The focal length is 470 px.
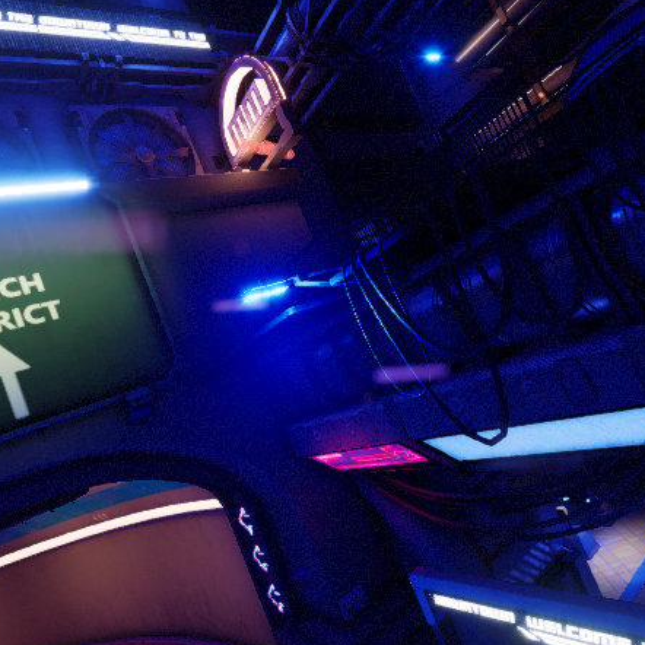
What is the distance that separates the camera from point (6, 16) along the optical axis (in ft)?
46.5

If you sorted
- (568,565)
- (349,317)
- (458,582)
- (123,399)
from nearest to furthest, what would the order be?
(458,582), (349,317), (123,399), (568,565)

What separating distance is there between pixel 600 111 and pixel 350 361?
7.86 meters

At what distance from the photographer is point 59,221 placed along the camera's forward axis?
11827mm

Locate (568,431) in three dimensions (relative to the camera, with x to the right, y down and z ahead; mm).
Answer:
(4016, 1791, 7692)

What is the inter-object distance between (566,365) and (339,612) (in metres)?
10.4

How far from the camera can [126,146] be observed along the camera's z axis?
16827 mm

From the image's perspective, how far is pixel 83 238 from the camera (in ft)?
39.4

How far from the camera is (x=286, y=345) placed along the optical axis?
40.4 feet

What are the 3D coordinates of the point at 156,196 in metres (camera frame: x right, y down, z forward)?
(-4.92, -3.71, 13.81)

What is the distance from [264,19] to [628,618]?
1395 inches

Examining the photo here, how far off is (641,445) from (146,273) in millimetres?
11444

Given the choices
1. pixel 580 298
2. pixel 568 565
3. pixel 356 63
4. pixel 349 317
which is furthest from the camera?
pixel 356 63

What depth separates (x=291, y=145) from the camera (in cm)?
1578

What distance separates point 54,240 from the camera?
458 inches

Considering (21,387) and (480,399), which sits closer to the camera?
(480,399)

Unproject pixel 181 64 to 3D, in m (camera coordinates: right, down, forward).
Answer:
(-5.35, -9.70, 17.78)

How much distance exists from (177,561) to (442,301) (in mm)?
22277

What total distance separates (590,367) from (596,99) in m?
4.16

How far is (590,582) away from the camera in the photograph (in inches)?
587

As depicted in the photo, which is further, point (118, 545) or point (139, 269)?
point (118, 545)

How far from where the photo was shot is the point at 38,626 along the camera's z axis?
30571 mm
